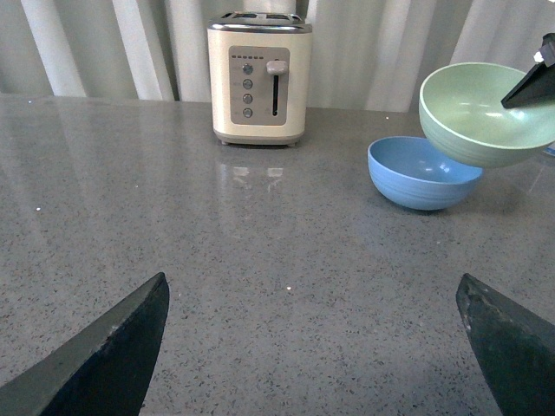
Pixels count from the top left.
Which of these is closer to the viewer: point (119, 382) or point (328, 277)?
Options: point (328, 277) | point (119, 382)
point (119, 382)
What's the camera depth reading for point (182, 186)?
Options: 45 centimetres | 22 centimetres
45 centimetres
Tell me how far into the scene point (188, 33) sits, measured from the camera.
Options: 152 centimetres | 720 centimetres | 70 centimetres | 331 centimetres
70 centimetres
